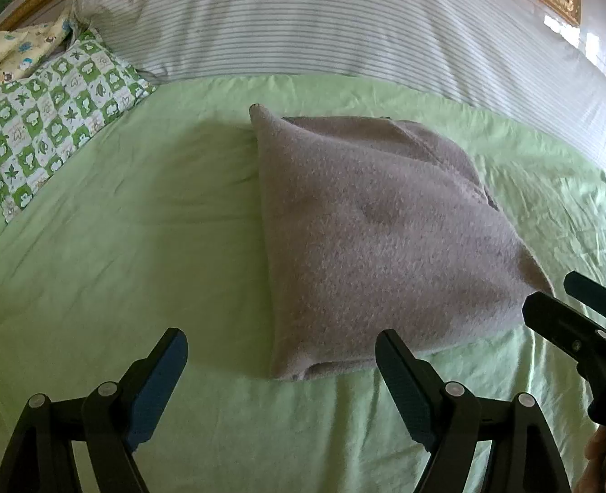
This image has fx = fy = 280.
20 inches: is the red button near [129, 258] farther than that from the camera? No red button in view.
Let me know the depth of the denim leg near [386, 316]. Denim leg not found.
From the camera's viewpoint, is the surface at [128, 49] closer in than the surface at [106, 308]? Nope.
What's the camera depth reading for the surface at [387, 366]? Around 3.8 inches.
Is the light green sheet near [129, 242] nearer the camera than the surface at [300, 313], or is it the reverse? The surface at [300, 313].
